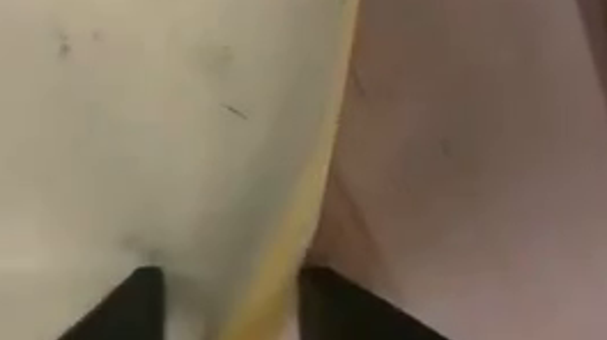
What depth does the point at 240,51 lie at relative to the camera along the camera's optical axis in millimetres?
91

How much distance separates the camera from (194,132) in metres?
0.096

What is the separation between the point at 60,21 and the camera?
0.090 metres

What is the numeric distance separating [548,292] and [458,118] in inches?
1.14

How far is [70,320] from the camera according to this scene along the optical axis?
111mm

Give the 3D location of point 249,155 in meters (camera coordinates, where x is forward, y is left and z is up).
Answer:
(0.097, 0.007, 0.002)

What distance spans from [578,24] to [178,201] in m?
0.053

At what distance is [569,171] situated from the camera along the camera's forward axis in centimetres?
9.8

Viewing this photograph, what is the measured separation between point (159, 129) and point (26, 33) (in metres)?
0.021

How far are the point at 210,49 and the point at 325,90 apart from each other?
0.59 inches

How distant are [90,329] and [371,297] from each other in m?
0.035

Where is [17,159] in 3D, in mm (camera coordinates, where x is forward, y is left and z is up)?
(98, 39, 1)

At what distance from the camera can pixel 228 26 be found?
9.0 cm

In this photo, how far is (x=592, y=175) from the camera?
9.8cm

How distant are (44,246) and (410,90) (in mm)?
55

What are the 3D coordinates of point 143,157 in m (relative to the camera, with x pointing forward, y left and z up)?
(0.098, 0.021, 0.002)

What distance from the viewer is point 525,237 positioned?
0.102m

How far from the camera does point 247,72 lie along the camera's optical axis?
0.092m
